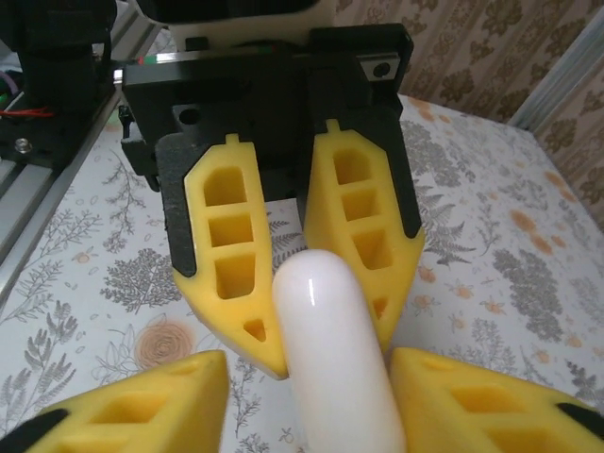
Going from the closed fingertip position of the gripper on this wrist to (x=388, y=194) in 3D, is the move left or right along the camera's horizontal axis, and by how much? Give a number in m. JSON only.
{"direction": "right", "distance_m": 0.022}

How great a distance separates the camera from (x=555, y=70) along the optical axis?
2.302ft

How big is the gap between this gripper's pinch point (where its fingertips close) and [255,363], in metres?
0.015

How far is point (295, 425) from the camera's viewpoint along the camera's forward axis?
0.855 feet

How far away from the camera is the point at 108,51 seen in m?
0.374

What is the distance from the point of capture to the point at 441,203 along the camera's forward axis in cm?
48.5

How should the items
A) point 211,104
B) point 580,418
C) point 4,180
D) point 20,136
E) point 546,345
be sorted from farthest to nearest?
point 546,345, point 20,136, point 4,180, point 211,104, point 580,418

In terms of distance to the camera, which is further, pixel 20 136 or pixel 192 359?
pixel 20 136

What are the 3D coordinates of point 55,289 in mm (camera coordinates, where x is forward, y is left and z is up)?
(272, 186, -47)

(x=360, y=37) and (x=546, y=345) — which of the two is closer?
(x=360, y=37)

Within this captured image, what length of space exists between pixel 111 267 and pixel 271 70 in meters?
0.252

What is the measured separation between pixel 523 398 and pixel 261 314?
0.057 meters

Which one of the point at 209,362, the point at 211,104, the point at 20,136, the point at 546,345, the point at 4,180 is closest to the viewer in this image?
the point at 209,362

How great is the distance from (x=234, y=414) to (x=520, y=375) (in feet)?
0.882

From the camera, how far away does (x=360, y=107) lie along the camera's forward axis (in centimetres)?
10.6

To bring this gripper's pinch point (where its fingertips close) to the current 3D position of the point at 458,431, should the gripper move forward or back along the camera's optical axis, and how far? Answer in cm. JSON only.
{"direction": "back", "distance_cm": 3.6}

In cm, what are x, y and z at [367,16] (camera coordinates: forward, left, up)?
(63.5, -10.9, 36.4)

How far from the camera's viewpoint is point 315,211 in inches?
4.55

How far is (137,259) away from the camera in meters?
0.308

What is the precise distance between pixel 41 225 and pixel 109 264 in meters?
0.069

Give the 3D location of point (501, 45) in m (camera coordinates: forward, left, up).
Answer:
(0.676, -0.365, 0.335)

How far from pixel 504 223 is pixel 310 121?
476 mm

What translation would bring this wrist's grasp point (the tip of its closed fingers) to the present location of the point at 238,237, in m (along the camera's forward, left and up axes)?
(0.008, 0.019, 0.033)

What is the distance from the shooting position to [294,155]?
0.142m

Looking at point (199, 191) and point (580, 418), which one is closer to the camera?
point (580, 418)

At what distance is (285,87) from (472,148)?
0.582 metres

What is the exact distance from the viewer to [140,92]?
0.338ft
